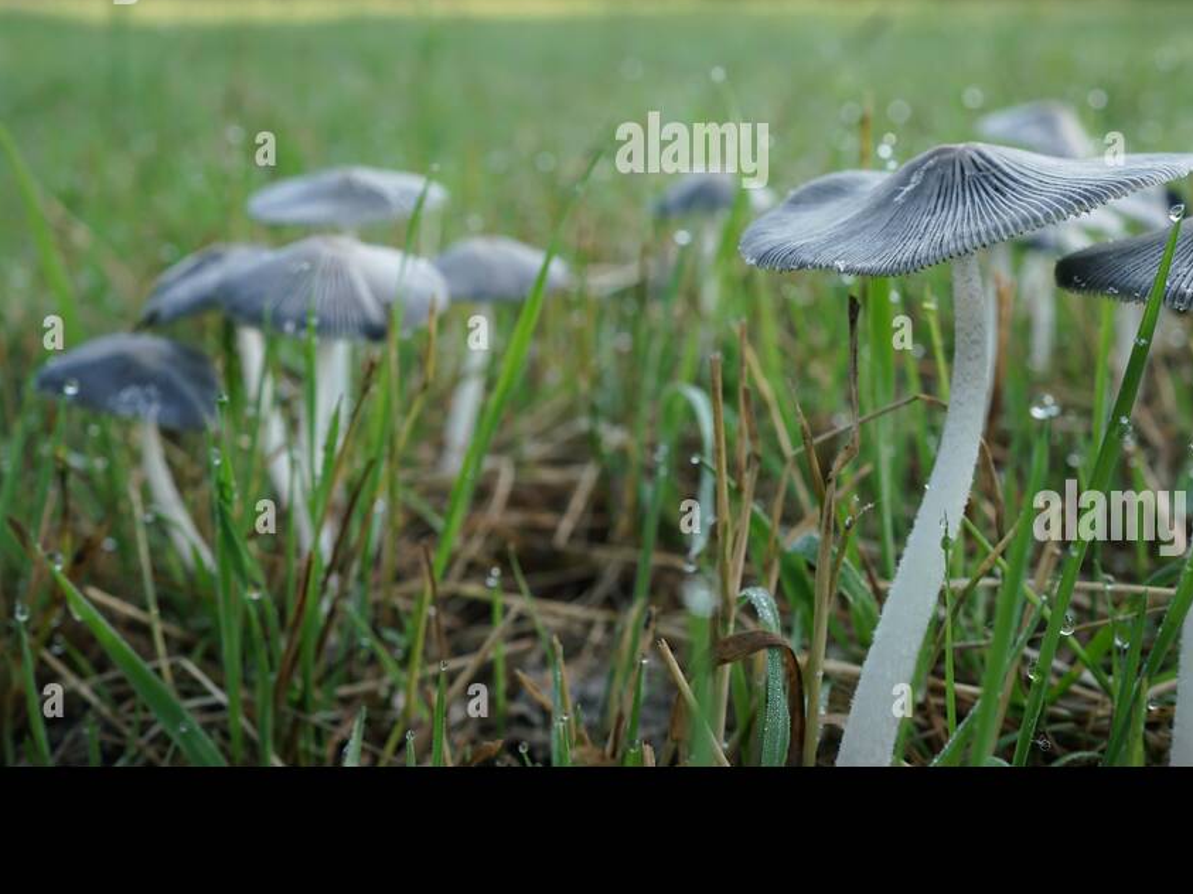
distance camera to the spot at pixel (528, 468) - 26.8 centimetres
the spot at pixel (275, 292) camera range - 21.7 centimetres
the mushroom at (912, 242) camera range - 13.8 centimetres
depth to the grey mushroom cap at (941, 208) - 14.2 centimetres
depth to the cluster of mushrooms at (297, 306) - 21.8 centimetres
depth to the white mushroom stem at (929, 531) - 13.9 centimetres
